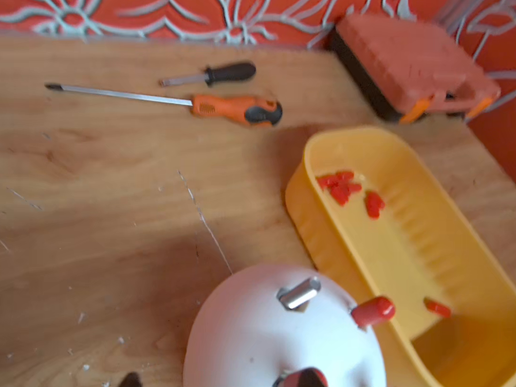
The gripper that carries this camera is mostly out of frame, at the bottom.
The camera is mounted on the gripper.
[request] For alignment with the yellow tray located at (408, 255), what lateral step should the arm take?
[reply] 8.7 inches right
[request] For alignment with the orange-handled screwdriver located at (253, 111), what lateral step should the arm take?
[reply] 1.7 inches right
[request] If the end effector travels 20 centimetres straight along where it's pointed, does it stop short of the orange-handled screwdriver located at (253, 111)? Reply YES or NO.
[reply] YES
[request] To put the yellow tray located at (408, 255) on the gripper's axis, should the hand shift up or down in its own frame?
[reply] down
